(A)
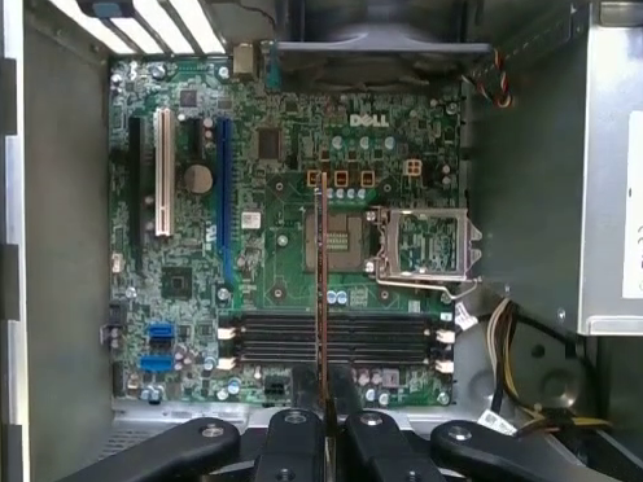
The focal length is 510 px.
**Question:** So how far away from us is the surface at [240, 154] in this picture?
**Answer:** Roughly 35.3 cm.

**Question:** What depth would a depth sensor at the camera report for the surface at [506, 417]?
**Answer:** Somewhere near 37.4 cm.

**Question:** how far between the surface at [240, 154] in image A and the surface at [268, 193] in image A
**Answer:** It's about 3.3 cm.

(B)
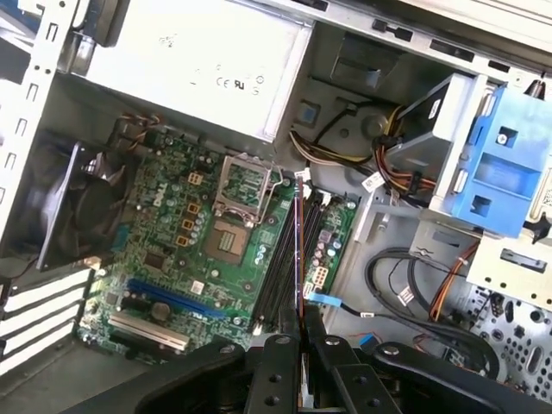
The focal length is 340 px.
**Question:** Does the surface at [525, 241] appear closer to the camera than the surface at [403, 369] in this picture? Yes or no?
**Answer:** No.

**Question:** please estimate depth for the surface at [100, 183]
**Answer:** The surface at [100, 183] sits about 26.5 cm away.

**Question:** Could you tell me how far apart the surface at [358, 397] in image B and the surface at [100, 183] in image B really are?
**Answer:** About 25.2 cm.

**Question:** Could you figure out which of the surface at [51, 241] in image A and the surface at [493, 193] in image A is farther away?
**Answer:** Probably the surface at [493, 193] in image A.

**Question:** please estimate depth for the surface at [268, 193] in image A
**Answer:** 35.6 cm, roughly.

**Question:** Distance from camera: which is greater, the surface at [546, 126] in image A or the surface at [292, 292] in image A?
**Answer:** Farther: the surface at [292, 292] in image A

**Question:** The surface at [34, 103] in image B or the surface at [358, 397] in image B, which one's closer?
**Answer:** The surface at [358, 397] in image B is in front.

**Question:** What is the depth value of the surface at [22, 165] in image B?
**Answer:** About 20.6 cm.

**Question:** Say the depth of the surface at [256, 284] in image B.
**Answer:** I'd estimate 36.3 cm.

